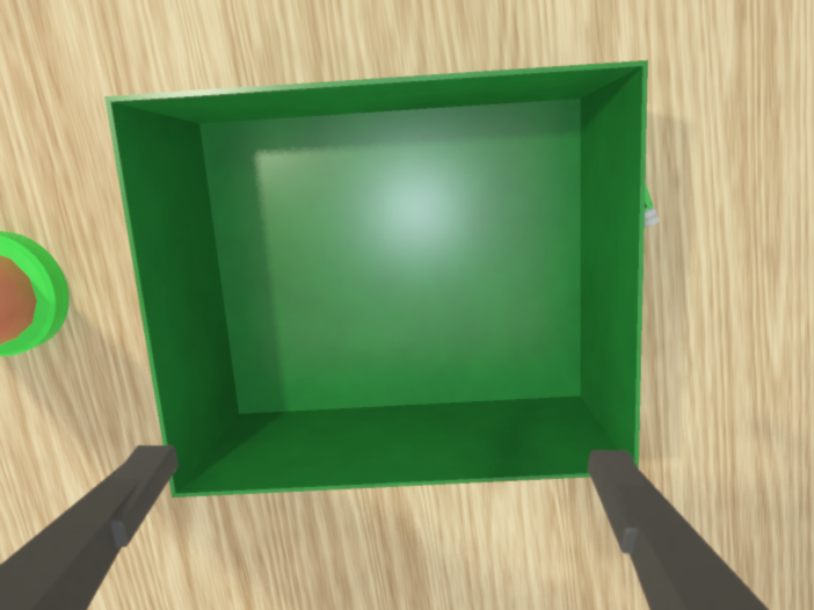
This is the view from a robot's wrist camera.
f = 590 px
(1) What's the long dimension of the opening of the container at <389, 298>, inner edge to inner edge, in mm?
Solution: 262
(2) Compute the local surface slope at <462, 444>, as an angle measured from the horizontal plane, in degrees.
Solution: 90
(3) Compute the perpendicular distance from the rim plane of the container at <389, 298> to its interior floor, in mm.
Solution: 119
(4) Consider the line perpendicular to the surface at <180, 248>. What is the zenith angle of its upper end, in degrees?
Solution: 90
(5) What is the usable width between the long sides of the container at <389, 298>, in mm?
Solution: 214
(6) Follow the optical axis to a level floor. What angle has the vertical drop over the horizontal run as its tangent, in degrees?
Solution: 78
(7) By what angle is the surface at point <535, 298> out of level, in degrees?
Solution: 0
